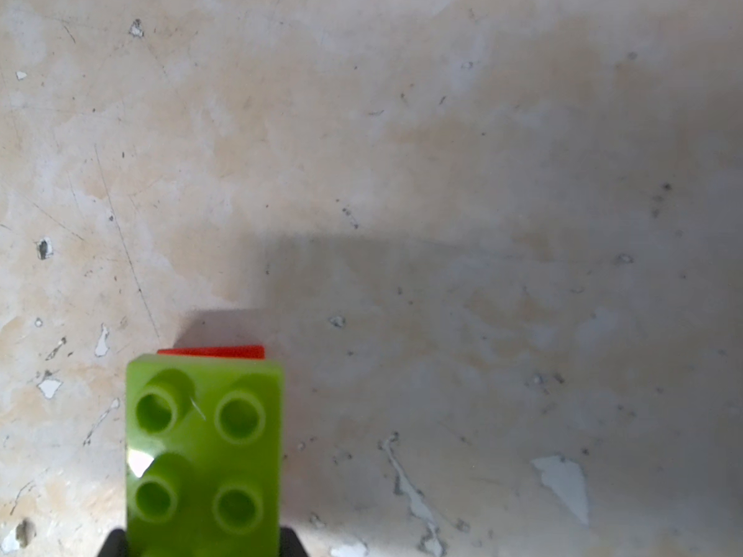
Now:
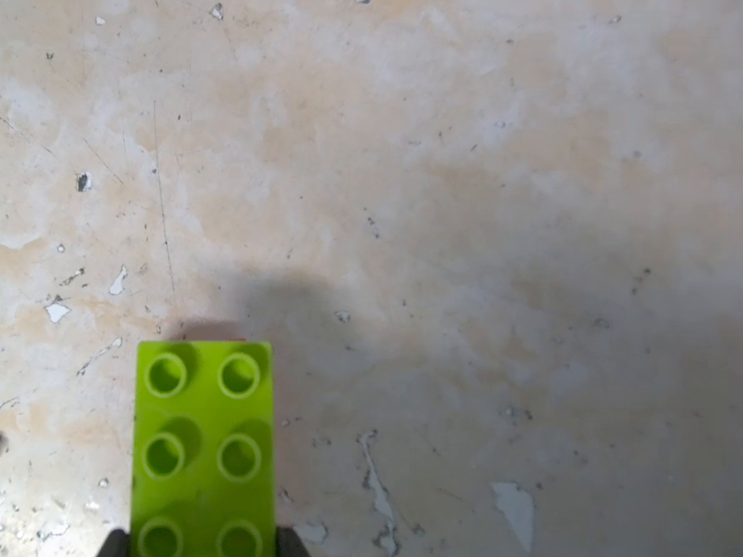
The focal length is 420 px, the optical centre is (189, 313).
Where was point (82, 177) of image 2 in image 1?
[42, 244]
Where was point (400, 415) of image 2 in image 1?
[419, 411]
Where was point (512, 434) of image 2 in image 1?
[545, 403]
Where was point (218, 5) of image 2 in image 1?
[136, 22]
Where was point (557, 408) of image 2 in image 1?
[590, 364]
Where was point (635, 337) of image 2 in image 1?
[665, 265]
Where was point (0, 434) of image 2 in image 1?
[25, 520]
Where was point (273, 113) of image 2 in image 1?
[218, 123]
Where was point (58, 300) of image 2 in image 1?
[48, 375]
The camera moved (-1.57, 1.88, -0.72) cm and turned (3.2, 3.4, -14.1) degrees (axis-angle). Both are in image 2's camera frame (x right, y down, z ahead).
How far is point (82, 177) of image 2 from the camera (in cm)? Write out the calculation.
Match in image 1: (42, 244)
Lens distortion: small, but non-square pixels can throw off triangulation
Depth: about 15.5 cm
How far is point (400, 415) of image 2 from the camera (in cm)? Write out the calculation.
Match in image 1: (419, 411)
Lens distortion: small
Corrected for the turn = (419, 411) rotated by (-3.2, -3.4, 14.1) degrees = (359, 483)
Shift in y = 483 - 415 = 68 px
Pixels from centre = 483 - 313 = 170 px
Depth = (focal length * move down - pixels from centre * move ahead) / shift = (420 * 1.88 - 170 * (-0.72)) / 68 = (789.6 - (-122.4)) / 68 = 912 / 68 = 13.4 cm
